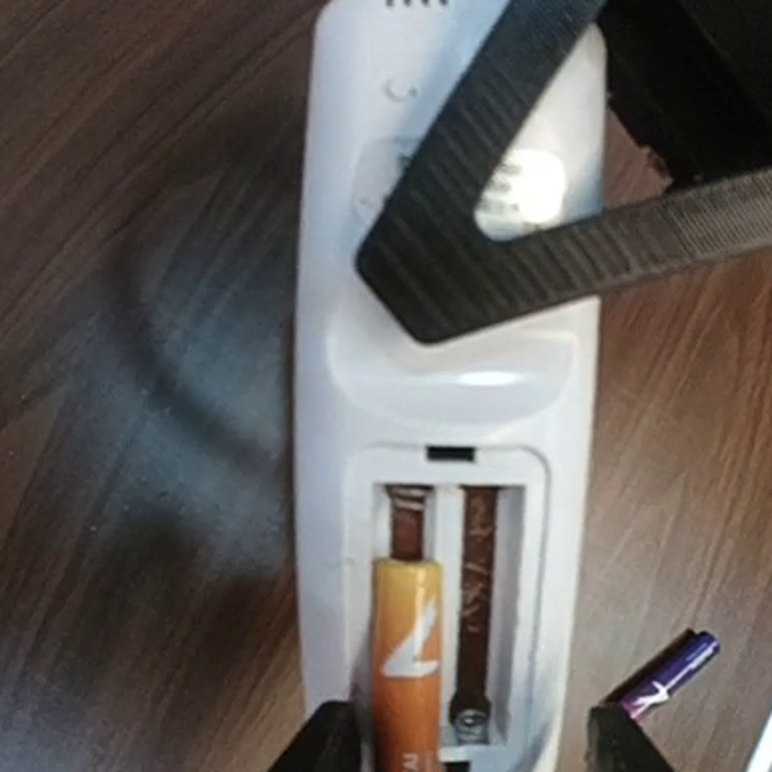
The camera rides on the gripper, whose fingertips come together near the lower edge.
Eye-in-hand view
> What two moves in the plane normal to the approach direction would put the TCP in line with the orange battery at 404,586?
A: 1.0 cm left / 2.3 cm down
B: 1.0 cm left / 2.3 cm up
B
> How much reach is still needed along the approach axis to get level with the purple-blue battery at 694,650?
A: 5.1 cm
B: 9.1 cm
B
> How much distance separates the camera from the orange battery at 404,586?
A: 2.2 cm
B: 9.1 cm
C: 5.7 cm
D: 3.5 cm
B
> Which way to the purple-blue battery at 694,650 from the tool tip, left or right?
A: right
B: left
A
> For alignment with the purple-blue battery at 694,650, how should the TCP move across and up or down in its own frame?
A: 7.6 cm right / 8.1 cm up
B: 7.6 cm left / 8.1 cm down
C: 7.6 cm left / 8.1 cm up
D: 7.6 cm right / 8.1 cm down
D
